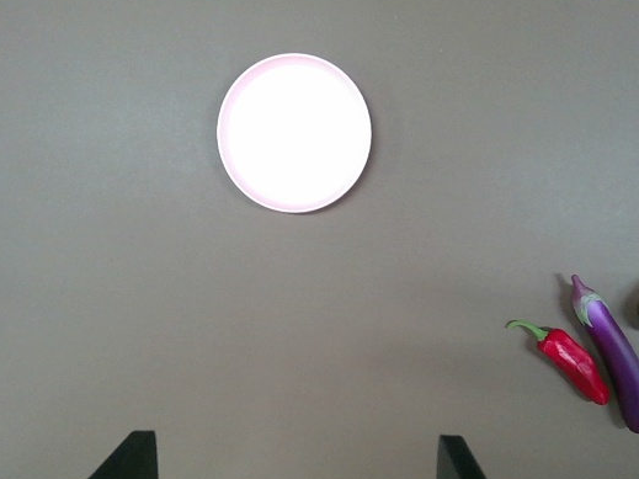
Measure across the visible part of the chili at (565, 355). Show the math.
Actual size: about 14.3 cm
Edges: (527, 322), (608, 392)
Apparent size = sqrt((608 - 527)^2 + (392 - 322)^2) = 107 px
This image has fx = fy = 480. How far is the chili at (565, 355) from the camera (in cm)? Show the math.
Depth = focal length * actual size / apparent size = 480 * 14.3 / 107 = 64.1 cm
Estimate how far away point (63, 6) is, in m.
0.62
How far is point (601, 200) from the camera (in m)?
0.64
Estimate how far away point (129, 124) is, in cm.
64.0
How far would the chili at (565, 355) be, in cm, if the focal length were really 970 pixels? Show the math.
Depth = focal length * actual size / apparent size = 970 * 14.3 / 107 = 129.6 cm
